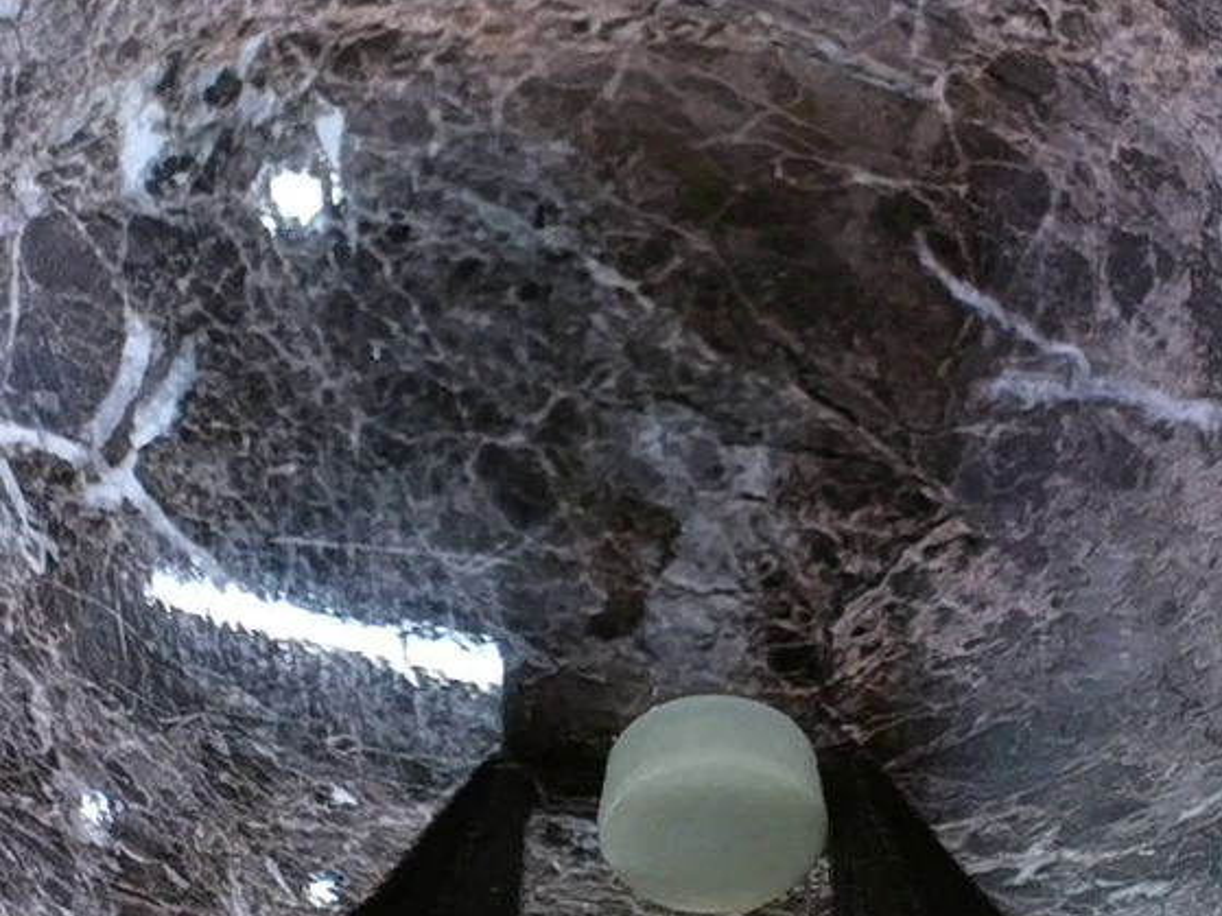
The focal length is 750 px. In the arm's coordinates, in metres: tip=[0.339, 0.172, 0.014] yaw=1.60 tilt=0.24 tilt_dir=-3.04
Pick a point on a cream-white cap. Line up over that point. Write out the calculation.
Cream-white cap: pixel (713, 805)
Going straight down, the gripper lands at: (682, 796)
Gap right in the image ≈ 0.003 m
Gap up in the image ≈ 0.007 m
Image right, in the arm's axes = (cos(yaw), sin(yaw)) = (cos(1.60), sin(1.60)) = (-0.029, 1.000)
Image up, in the arm's axes = (-sin(yaw), cos(yaw)) = (-1.000, -0.029)
Move = gap right × image right + gap up × image up = 0.003 × (-0.029, 1.000) + 0.007 × (-1.000, -0.029) = (-0.007, 0.003) m
Target = tip + move = (0.339, 0.172) + (-0.007, 0.003) = (0.332, 0.175) m
Distance to move = √((-0.007)² + 0.003²) = 0.008 m
Lined up already (within 0.02 m)? 0.008 < 0.02, so yes
